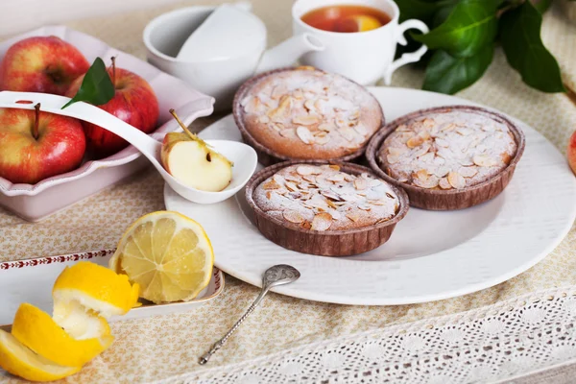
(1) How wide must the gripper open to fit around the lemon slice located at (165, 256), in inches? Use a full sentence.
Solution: The estimated width of the lemon slice located at (165, 256) is 2.3 inches.
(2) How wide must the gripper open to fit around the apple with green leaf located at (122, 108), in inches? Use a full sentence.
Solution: The estimated width of the apple with green leaf located at (122, 108) is 2.5 inches.
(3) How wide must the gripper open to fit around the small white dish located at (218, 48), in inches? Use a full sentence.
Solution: The estimated width of the small white dish located at (218, 48) is 3.1 inches.
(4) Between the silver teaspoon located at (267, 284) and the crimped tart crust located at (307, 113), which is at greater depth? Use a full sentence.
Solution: Given the silver teaspoon located at (267, 284) and the crimped tart crust located at (307, 113), the farther one from the lens is the crimped tart crust.
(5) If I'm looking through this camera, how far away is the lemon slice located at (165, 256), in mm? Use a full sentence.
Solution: The z-distance from the camera to the lemon slice located at (165, 256) is 618 millimetres.
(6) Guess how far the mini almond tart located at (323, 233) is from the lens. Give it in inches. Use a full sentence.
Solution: The mini almond tart located at (323, 233) is at a depth of 25.4 inches.
